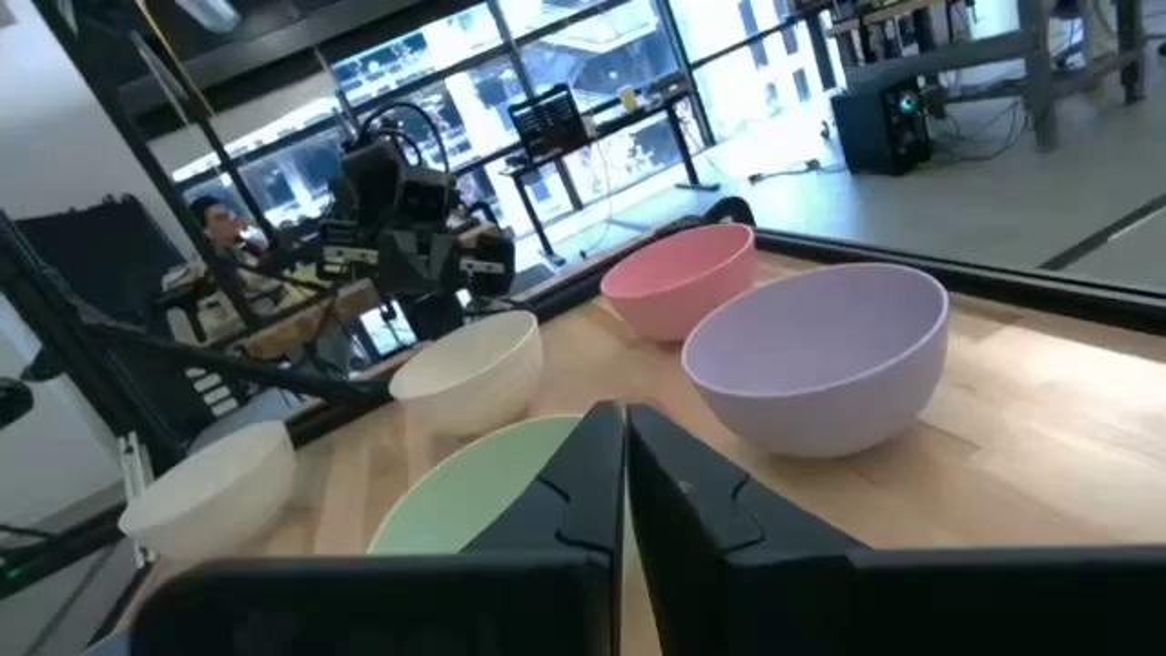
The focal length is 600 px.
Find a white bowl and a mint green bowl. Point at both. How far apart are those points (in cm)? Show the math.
White bowl: pixel (463, 389), depth ≈ 49.8 cm
Mint green bowl: pixel (476, 483), depth ≈ 35.7 cm
Gap across the image ≈ 5.5 cm
Depth gap = 49.8 − 35.7 = 14.1 cm
Total distance = √(gap across the image² + depth gap²) = √(5.5² + 14.1²) = 15.1 cm
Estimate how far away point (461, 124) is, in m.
3.86
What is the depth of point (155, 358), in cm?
66.0
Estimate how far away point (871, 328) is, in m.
0.38
